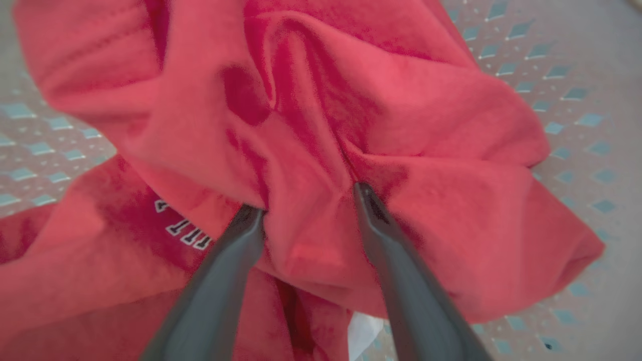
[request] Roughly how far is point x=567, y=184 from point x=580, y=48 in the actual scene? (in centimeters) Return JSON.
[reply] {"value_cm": 5.7}
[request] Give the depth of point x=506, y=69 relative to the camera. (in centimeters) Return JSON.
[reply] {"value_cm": 10.4}
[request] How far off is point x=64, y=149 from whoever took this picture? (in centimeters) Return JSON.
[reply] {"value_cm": 10.6}
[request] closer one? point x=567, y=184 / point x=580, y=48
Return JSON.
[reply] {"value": "point x=580, y=48"}
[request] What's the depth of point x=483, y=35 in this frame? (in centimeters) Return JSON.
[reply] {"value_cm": 10.0}
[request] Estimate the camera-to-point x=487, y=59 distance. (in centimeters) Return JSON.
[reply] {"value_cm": 10.6}
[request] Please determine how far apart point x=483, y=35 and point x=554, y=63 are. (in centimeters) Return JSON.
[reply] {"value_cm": 2.9}
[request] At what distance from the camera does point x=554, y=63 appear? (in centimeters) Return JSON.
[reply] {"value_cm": 8.9}
